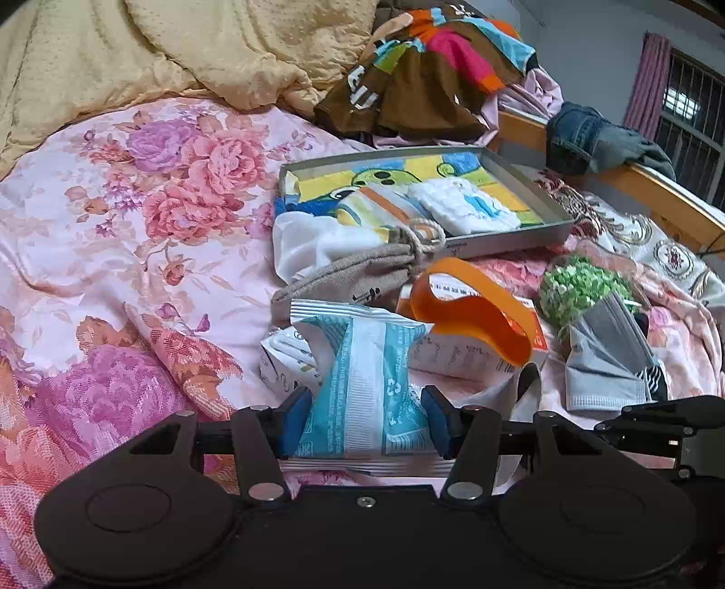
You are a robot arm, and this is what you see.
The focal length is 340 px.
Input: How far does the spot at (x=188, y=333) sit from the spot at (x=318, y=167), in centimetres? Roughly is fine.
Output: 36 centimetres
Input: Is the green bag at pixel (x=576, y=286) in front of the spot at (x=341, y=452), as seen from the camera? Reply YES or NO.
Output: NO
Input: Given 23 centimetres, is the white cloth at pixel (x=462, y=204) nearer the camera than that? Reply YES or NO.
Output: NO
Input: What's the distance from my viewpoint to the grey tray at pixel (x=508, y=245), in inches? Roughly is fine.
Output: 14 inches
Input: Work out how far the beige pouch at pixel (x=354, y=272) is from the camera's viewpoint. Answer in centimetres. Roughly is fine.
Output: 24 centimetres
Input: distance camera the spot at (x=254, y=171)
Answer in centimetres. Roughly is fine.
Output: 49 centimetres
